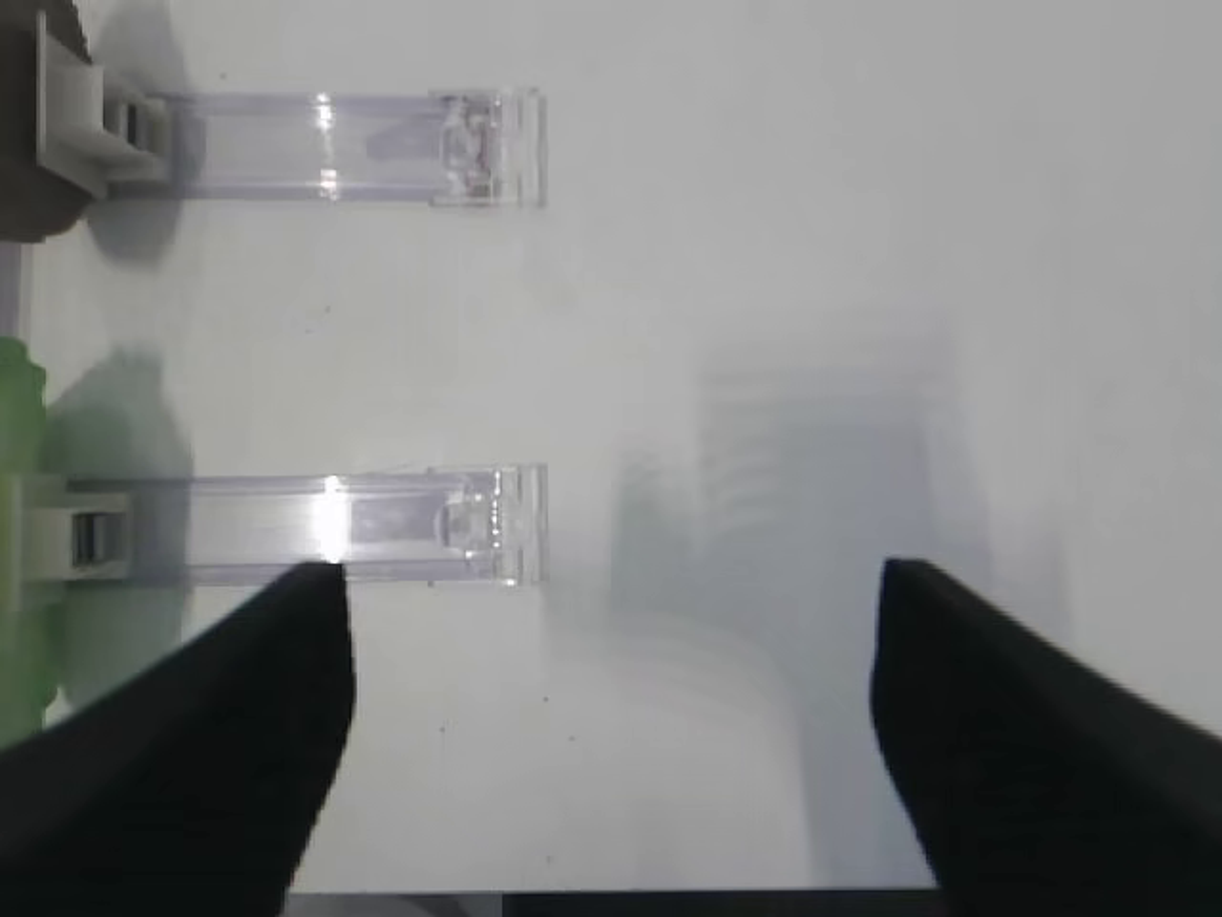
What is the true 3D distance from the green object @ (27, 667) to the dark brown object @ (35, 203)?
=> 130 mm.
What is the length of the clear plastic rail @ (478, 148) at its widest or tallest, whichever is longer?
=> 123 mm.
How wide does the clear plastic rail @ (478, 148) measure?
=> 34 mm.
